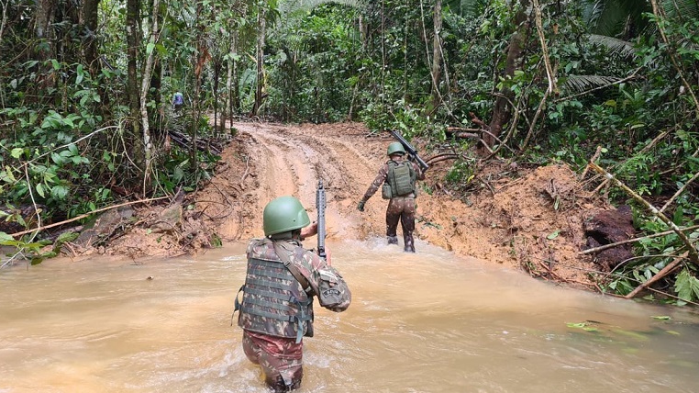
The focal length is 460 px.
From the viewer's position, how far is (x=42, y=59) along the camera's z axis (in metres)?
7.48

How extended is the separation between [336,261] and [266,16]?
14.5ft

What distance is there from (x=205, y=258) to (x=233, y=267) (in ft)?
2.36

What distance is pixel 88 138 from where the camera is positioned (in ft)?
24.9

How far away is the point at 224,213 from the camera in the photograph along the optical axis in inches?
335

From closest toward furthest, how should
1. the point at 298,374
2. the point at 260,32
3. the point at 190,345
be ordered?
1. the point at 298,374
2. the point at 190,345
3. the point at 260,32

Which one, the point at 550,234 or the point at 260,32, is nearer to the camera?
the point at 550,234

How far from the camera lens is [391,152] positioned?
745cm

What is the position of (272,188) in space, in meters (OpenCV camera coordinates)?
(-1.57, -0.16, 9.44)

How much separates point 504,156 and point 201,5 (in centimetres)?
639

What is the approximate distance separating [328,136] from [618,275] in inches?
348

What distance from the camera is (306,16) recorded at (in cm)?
1962

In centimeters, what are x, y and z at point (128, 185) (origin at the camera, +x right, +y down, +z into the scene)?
(-395, -19, 826)

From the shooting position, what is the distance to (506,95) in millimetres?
9254

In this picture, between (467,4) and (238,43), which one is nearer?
(238,43)

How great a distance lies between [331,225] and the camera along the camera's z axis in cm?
849

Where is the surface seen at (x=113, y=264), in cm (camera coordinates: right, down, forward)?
(-330, 95, 644)

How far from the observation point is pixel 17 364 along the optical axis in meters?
3.30

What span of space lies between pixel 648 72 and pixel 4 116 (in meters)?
11.1

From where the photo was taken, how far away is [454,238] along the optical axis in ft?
25.7

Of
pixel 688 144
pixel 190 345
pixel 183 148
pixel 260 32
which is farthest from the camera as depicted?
pixel 260 32

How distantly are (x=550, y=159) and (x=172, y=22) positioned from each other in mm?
6844

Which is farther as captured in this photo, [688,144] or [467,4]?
[467,4]
